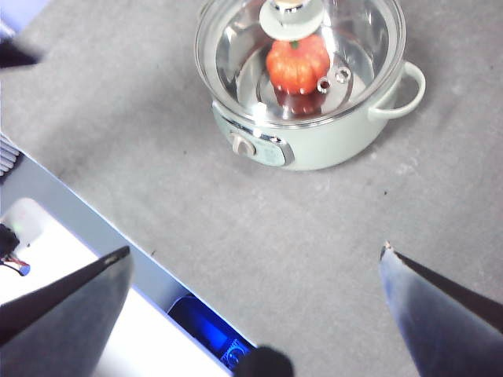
The vertical direction in the picture that takes the orange pumpkin to the pot at (x=315, y=149) is down.
As viewed by the camera, the gripper fingers sit, relative to the orange pumpkin, on the left.
The correct sideways move for the gripper to line up with the pot at (x=315, y=149) is to the right.
